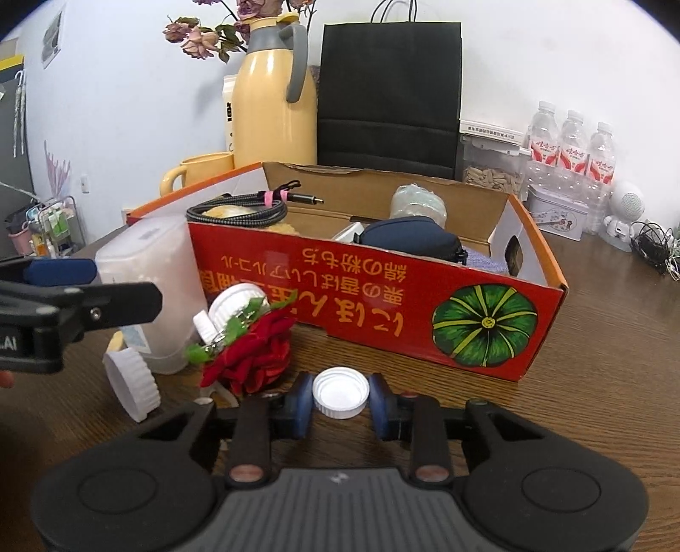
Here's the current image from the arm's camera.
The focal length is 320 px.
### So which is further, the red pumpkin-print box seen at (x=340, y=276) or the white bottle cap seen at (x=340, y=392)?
the red pumpkin-print box

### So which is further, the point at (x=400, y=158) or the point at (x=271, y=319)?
the point at (x=400, y=158)

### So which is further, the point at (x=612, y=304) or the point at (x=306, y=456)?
the point at (x=612, y=304)

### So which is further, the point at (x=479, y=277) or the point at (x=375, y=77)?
the point at (x=375, y=77)

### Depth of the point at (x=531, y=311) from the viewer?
14.4 centimeters

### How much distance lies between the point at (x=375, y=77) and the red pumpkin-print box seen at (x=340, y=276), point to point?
45.6 centimeters

